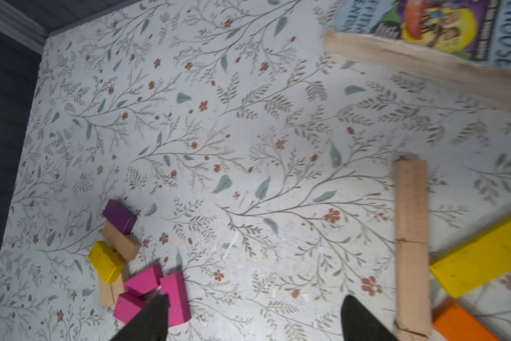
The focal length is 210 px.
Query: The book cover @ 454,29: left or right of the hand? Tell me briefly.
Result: Right for the book cover @ 454,29.
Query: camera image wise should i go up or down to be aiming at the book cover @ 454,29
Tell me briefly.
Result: Up in the wrist-cam view.
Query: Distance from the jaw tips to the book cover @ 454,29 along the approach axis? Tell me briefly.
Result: 18.5 centimeters ahead.
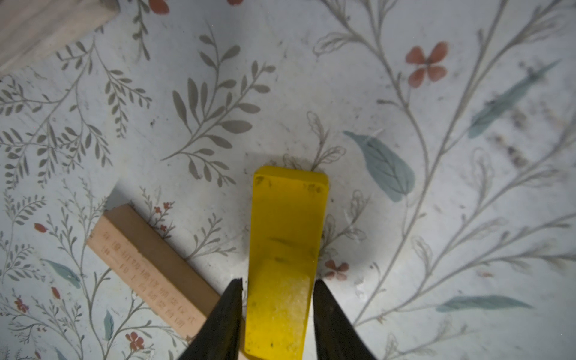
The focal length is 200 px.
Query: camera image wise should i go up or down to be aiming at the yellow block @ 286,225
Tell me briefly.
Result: Up in the wrist-cam view.
